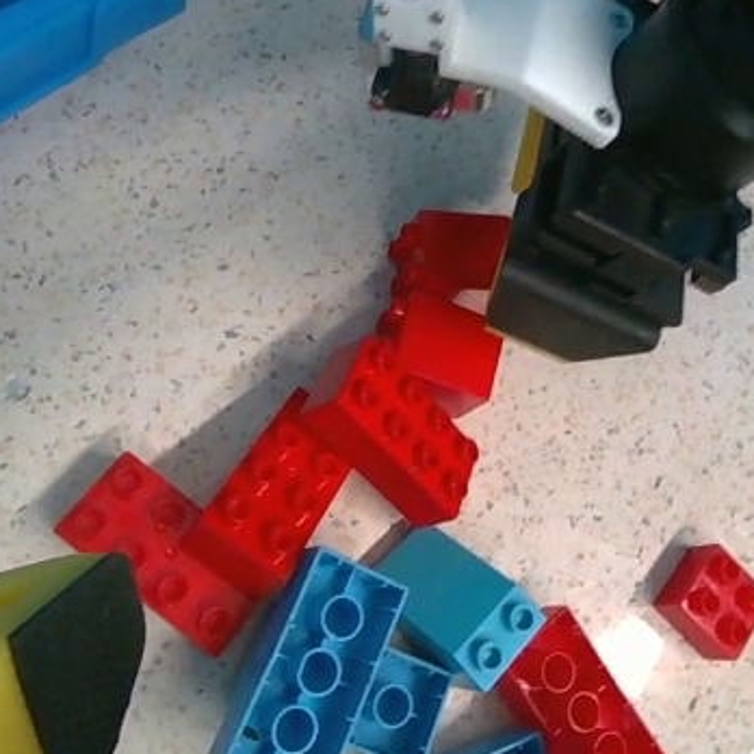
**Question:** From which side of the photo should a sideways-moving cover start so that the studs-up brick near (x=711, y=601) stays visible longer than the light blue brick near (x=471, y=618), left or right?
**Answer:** Left

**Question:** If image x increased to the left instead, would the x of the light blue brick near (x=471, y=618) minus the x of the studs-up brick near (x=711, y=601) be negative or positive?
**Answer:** Positive

